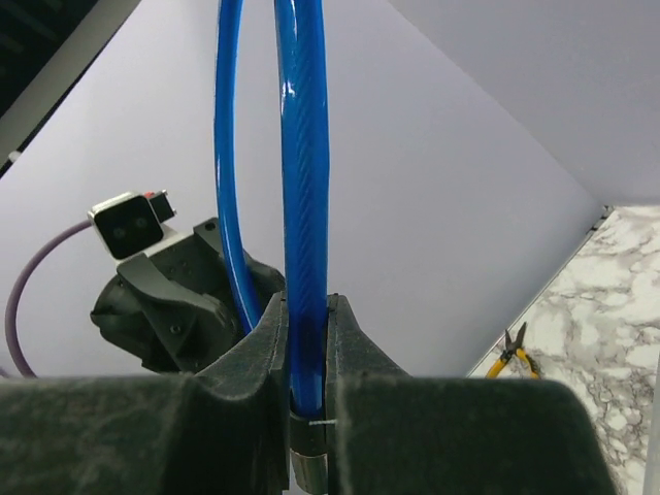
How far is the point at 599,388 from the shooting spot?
0.557m

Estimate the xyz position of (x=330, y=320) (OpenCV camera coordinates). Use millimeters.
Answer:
(-1, 20, 114)

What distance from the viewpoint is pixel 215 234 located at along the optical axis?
300mm

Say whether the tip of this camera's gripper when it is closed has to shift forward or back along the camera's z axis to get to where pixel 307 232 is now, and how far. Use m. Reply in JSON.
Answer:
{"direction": "back", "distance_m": 0.040}

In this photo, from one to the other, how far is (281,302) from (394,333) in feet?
2.398

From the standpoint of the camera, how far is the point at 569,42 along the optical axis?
22.13 inches

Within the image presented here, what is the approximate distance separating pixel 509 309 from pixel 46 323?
0.919 m

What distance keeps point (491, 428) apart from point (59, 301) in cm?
89.7

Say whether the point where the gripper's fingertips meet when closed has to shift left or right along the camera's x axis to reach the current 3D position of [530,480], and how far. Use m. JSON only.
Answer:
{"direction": "right", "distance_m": 0.020}

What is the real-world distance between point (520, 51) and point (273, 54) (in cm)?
42.3

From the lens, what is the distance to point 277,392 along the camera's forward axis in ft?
0.251

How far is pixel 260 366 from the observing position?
0.083 meters

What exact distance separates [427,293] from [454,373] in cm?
18.7

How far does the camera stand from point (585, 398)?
1.849ft

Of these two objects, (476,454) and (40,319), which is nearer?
(476,454)

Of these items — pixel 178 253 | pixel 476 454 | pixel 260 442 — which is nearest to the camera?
pixel 476 454

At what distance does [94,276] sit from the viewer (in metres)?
0.754

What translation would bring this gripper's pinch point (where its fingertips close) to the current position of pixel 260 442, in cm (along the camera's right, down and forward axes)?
(-0.5, 1.0, -8.7)

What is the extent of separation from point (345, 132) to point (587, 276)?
514 millimetres

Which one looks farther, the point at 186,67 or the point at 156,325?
the point at 186,67

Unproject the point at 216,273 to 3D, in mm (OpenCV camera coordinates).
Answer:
(-86, 17, 297)

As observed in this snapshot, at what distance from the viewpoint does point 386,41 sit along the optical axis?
2.489 ft

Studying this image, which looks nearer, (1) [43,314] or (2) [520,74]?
(2) [520,74]

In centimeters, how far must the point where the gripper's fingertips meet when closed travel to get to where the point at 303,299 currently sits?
3.5

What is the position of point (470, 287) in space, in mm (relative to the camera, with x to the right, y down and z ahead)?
(285, 76, 836)

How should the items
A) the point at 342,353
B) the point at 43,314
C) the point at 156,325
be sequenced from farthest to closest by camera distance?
the point at 43,314 → the point at 156,325 → the point at 342,353

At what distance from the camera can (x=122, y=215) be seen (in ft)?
0.994
